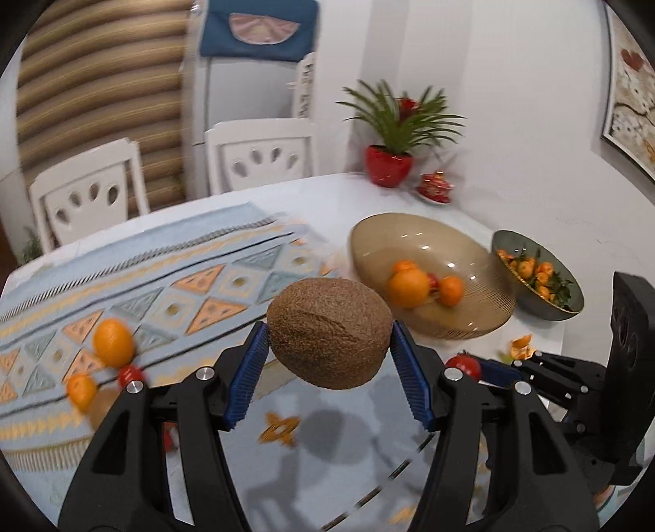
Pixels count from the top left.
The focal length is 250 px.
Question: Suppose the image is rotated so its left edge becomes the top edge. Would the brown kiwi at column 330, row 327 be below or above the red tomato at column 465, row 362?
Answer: above

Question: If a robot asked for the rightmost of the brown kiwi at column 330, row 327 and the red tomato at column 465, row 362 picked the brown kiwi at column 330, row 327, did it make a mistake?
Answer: yes

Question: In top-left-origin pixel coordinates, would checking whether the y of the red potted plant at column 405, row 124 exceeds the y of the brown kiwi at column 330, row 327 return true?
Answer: no

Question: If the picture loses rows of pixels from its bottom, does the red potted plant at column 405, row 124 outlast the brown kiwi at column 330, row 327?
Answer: yes

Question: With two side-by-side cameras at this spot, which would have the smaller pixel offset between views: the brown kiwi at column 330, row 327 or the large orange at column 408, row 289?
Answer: the large orange

